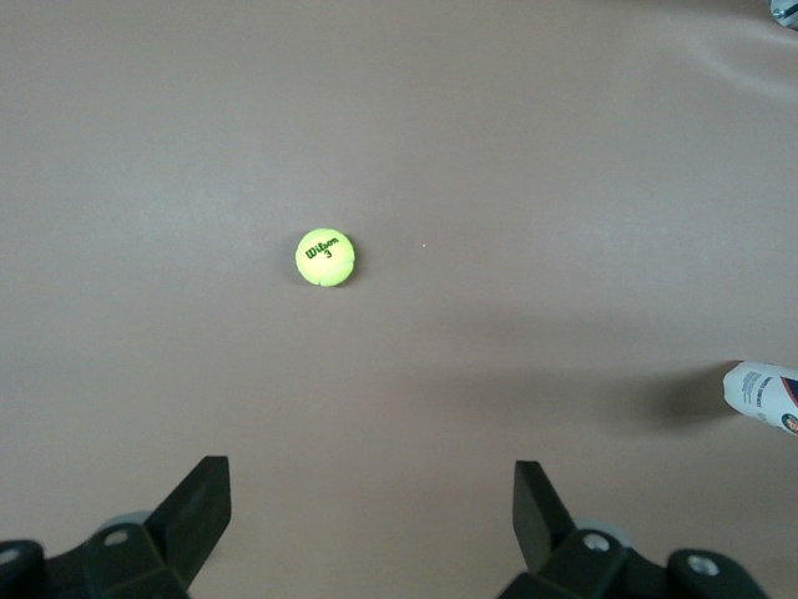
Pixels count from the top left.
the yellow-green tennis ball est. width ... 0.068 m
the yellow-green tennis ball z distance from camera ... 0.553 m
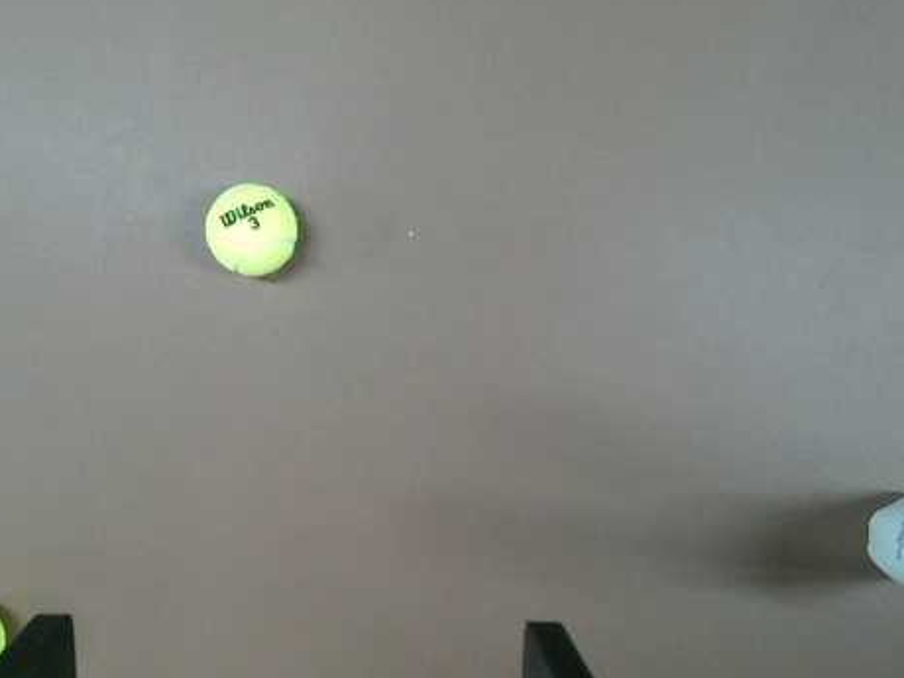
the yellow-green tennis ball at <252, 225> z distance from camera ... 0.553 m
